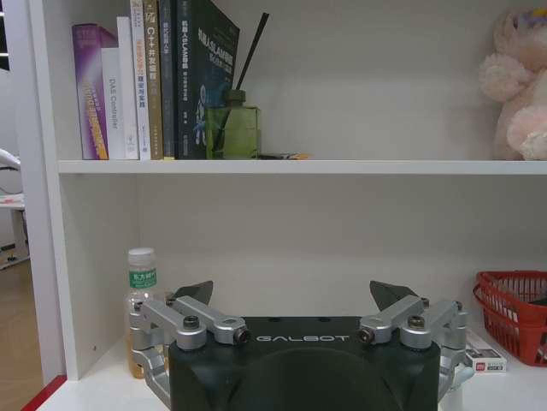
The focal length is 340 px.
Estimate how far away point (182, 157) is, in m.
0.524
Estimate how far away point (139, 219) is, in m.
0.740
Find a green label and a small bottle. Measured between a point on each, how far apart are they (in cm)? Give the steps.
Green label: at (139, 278), depth ≈ 52.9 cm
Small bottle: at (232, 126), depth ≈ 57.6 cm
Difference across the image ≈ 28.8 cm
Depth difference = 57.6 - 52.9 = 4.7 cm
Straight-line distance = √(difference across the image² + depth difference²) = √(28.8² + 4.7²) = 29.2 cm
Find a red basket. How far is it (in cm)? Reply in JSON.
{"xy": [515, 321], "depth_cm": 57.4}
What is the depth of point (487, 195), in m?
0.695
